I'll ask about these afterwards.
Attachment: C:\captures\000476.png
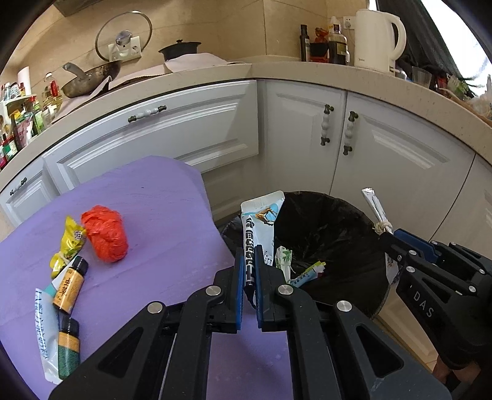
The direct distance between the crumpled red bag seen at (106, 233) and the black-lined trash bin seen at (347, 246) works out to 0.358 meters.
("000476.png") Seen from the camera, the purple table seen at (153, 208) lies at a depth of 0.218 meters.
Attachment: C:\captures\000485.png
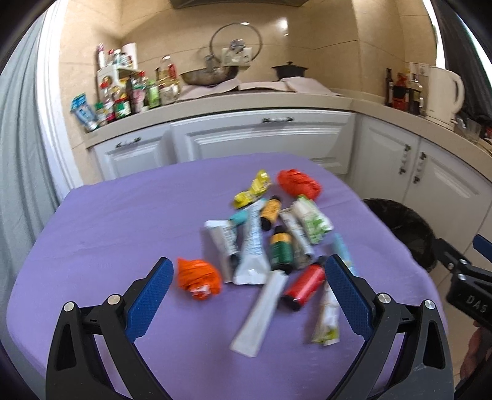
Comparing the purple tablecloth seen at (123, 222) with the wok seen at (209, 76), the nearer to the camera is the purple tablecloth.
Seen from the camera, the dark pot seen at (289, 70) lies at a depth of 0.785 meters.
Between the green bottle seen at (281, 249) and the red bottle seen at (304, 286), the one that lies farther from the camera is the green bottle.
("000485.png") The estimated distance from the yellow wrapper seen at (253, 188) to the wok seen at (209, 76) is 0.696 meters.
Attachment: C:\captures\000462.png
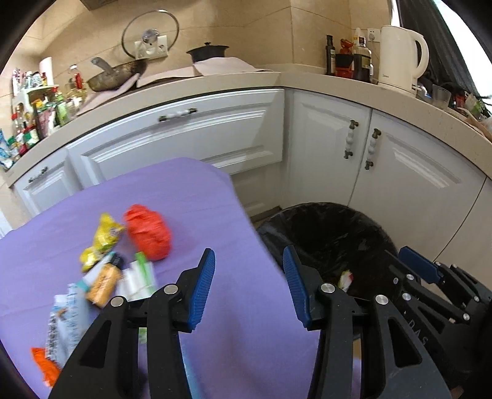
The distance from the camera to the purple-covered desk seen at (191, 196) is 0.274 meters.
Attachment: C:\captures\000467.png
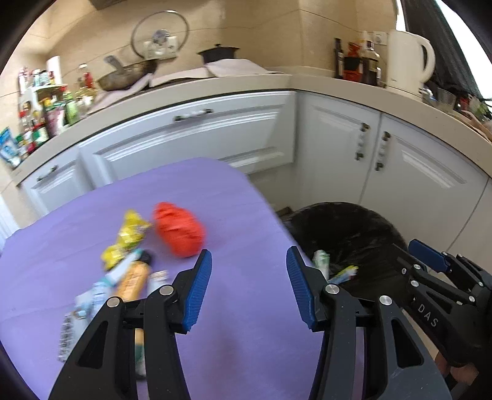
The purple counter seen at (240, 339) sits 0.130 meters from the camera.
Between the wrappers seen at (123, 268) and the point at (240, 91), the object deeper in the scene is the point at (240, 91).
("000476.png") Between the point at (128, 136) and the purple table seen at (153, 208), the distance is 0.392 meters.
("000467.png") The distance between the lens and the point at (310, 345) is 0.118 meters.
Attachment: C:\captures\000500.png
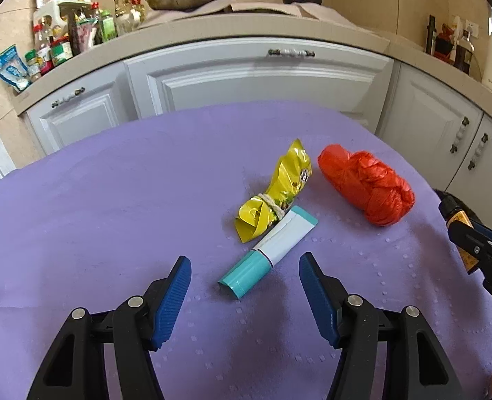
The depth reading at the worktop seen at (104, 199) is 0.182 meters.
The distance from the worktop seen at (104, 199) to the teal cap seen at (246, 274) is 0.166 meters.
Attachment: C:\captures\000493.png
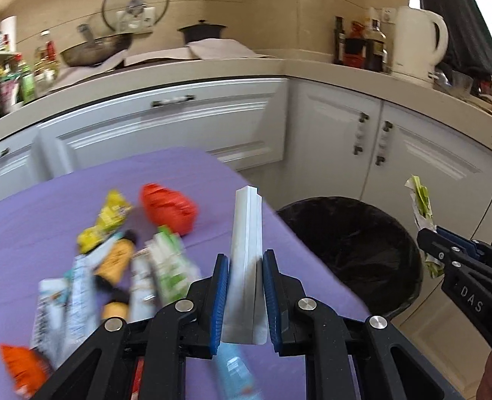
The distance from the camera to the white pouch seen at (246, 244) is 0.122 meters.
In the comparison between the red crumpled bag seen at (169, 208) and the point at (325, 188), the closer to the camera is the red crumpled bag seen at (169, 208).
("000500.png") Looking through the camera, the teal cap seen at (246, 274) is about 0.117 meters away.
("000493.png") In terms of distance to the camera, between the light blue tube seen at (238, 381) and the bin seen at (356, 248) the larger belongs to the bin.
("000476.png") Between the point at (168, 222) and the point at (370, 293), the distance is 0.289 meters.
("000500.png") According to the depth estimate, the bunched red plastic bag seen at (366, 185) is 0.141 meters from the camera.
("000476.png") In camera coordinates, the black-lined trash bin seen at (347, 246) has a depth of 0.305 meters.
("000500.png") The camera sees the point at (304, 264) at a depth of 0.107 meters.
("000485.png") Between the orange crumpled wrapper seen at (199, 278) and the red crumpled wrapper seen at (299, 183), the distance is 0.214 meters.
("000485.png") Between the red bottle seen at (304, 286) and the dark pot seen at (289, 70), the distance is 1.014 meters.
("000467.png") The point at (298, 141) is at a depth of 0.742 meters.
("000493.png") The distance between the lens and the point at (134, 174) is 0.358 meters.
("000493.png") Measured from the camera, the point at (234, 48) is 0.749 meters away.
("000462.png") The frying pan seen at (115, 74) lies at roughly 0.453 meters from the camera.
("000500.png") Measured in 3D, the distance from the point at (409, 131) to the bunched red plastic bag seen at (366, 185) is 0.631 meters.
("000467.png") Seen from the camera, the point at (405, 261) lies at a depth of 0.115 meters.
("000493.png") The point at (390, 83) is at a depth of 0.400 meters.
